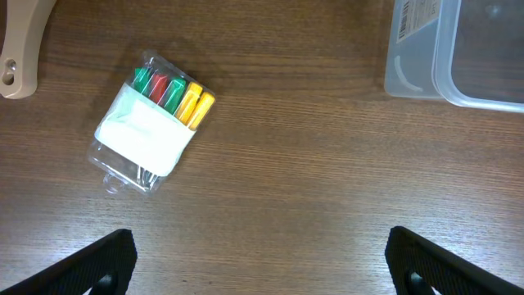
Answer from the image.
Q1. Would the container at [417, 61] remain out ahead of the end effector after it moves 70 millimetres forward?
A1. Yes

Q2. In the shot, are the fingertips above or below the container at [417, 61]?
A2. Below

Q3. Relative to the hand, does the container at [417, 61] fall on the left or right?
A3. Right

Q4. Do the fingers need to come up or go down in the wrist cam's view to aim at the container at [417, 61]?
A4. Up

